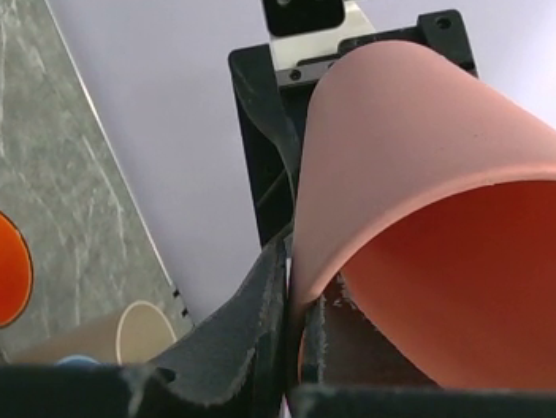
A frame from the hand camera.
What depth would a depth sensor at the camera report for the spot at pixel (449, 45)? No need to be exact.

28 cm

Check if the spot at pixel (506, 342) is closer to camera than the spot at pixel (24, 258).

Yep

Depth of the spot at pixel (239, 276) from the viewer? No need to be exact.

88 cm

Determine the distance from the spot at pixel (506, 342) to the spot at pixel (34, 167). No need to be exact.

58 cm

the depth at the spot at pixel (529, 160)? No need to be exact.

10 cm

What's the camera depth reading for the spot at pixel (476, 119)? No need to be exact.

12 cm

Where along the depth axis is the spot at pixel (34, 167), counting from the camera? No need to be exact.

64 cm

